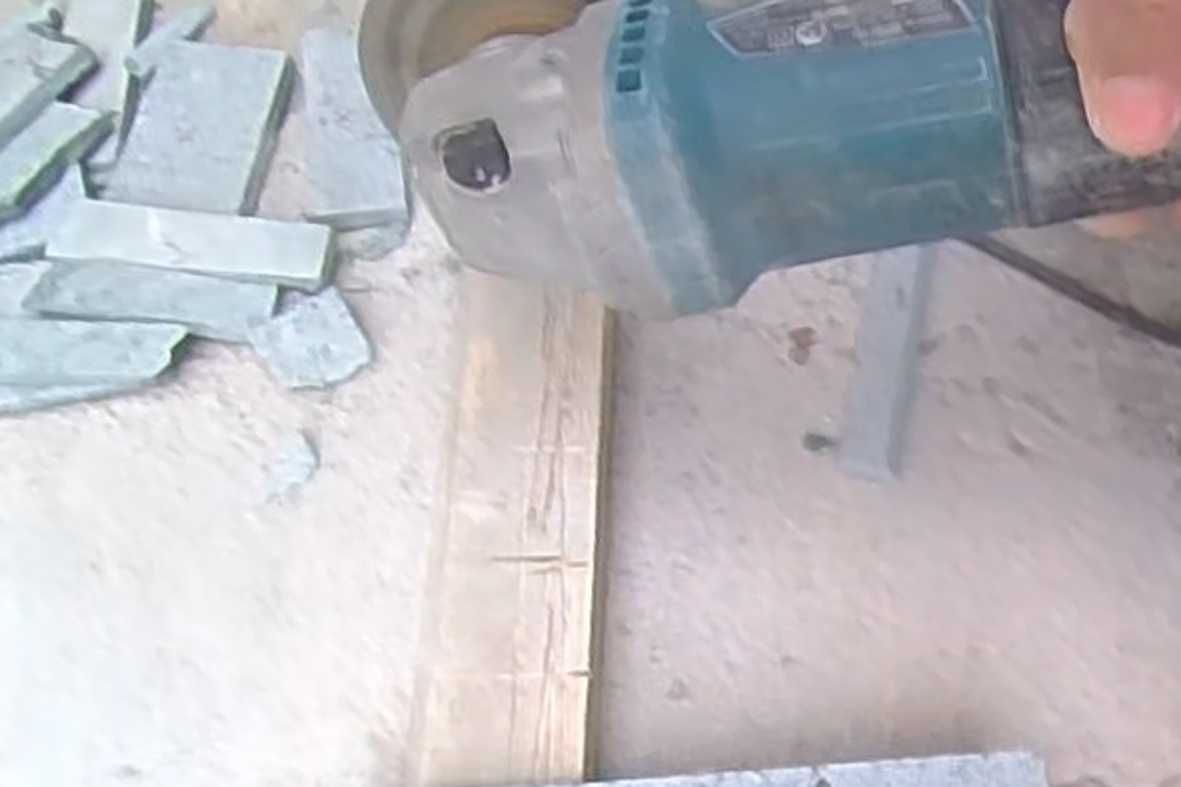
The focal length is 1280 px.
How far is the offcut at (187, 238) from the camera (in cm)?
47.8
